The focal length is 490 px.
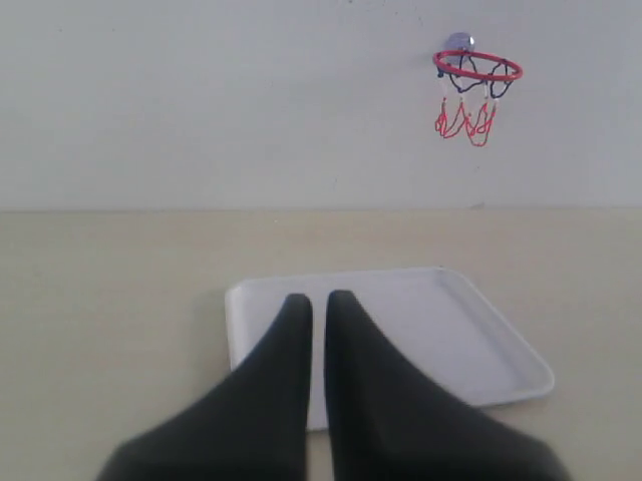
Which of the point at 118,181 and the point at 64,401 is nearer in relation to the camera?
the point at 64,401

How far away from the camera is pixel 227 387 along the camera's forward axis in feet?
0.245

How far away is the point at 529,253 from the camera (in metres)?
0.628

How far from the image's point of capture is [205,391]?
1.262 ft

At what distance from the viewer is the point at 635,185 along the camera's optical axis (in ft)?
2.522

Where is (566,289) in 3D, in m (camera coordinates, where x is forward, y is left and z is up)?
(0.553, -0.274, -0.079)

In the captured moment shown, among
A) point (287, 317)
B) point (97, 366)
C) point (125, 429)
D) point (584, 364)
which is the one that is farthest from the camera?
point (584, 364)

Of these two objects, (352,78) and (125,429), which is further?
(352,78)

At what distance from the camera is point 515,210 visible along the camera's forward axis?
2.480 feet

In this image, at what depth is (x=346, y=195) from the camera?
71.1 cm

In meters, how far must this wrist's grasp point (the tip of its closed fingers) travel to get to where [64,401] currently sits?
0.330

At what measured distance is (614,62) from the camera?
0.672 meters

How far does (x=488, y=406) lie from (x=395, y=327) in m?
0.111

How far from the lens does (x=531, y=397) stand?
394 mm

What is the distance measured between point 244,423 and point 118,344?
411mm

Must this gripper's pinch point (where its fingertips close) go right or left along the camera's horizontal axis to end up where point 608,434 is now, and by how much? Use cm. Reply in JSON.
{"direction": "right", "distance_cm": 21.2}

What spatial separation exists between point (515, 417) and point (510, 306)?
158mm

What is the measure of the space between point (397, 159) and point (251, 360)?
632 mm

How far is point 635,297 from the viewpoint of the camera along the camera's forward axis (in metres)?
0.545

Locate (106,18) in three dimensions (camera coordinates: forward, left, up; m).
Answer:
(0.562, 0.239, 0.225)

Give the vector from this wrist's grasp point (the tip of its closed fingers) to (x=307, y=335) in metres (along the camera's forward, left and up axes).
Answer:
(-0.024, 0.004, 0.009)

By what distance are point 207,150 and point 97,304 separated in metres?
0.249

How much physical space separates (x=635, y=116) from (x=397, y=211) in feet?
1.191

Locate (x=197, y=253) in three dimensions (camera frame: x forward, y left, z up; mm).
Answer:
(581, 144, -41)

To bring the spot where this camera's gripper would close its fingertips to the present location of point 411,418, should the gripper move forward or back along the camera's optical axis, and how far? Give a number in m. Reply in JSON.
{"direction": "back", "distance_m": 0.055}

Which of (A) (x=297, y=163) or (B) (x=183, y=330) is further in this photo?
(A) (x=297, y=163)

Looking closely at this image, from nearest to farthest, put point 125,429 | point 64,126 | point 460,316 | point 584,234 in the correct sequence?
point 125,429 → point 460,316 → point 64,126 → point 584,234
